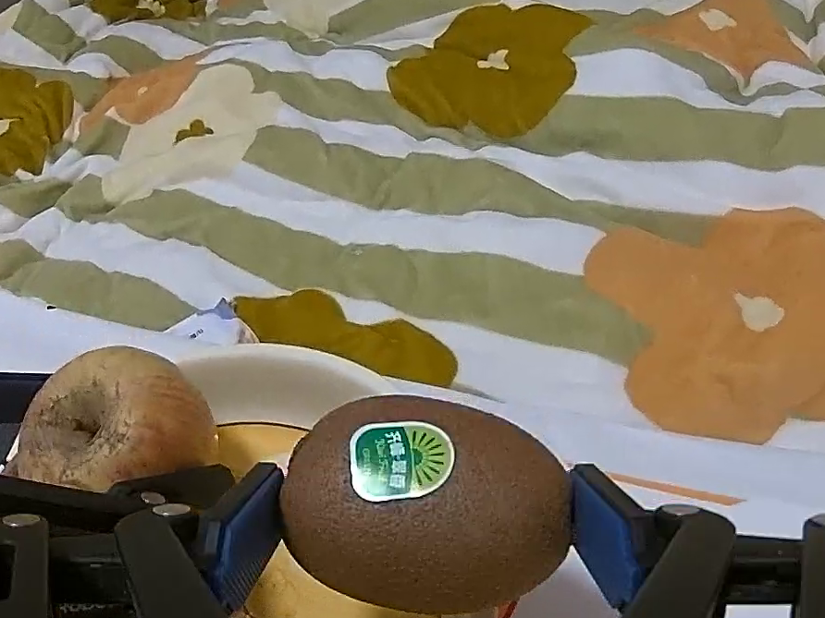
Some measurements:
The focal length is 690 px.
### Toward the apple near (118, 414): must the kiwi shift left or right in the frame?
Left.

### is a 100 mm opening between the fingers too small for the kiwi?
Nope.

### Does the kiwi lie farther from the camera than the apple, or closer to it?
Closer.

